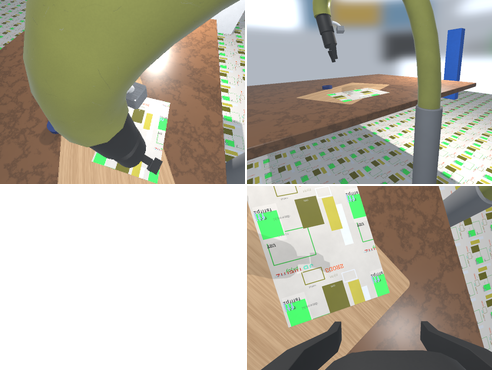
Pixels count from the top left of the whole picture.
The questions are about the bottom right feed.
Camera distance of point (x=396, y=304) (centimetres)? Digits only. 33.2
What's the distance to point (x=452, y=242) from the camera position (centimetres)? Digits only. 36.4
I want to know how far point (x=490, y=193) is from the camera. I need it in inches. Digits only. 13.7
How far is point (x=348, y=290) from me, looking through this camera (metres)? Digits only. 0.313
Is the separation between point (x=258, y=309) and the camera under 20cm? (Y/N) N
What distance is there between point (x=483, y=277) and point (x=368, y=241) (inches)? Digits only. 53.8
